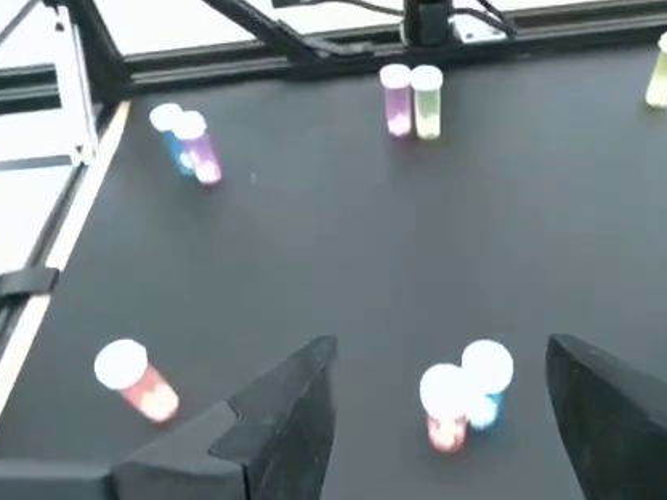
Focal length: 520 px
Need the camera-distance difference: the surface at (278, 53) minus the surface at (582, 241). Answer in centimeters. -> 21.9 centimetres, approximately.
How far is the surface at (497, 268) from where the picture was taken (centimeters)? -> About 38.2 centimetres.
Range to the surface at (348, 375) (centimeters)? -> Roughly 34.5 centimetres.
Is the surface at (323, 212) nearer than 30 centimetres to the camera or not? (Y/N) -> N
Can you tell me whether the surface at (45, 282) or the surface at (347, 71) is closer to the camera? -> The surface at (45, 282) is the nearer one.
